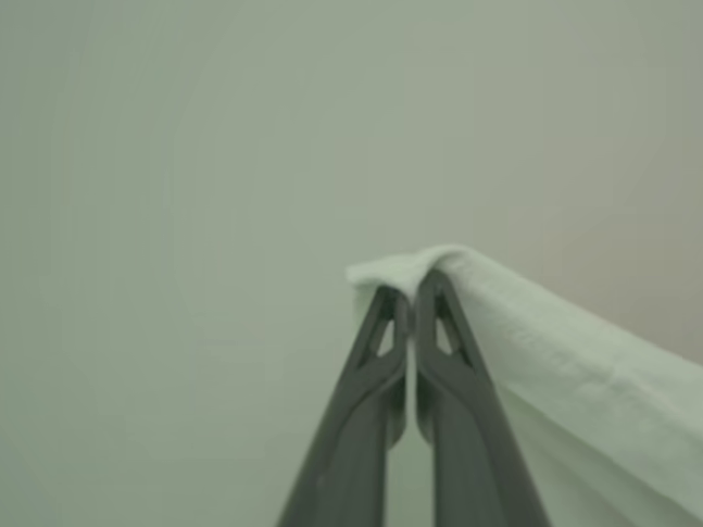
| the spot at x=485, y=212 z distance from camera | 12.5 in |
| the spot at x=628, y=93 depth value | 12.2 in |
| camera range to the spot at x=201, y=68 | 11.6 in |
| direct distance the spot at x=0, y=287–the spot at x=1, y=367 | 1.8 in |
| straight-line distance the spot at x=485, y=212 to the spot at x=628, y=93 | 4.6 in |
